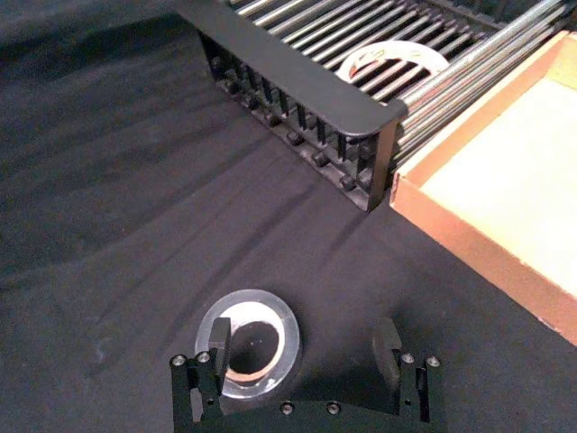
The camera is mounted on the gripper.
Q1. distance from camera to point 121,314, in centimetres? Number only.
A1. 24.1

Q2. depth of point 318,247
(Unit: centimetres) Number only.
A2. 24.7

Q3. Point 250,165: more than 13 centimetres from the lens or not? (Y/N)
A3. Y.

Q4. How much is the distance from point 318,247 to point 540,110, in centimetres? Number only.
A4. 21.4

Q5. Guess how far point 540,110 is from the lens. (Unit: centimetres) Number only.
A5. 28.2

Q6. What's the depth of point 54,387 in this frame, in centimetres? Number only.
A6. 22.1

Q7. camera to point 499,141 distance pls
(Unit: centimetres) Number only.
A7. 27.1

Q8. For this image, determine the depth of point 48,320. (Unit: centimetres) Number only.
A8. 24.6

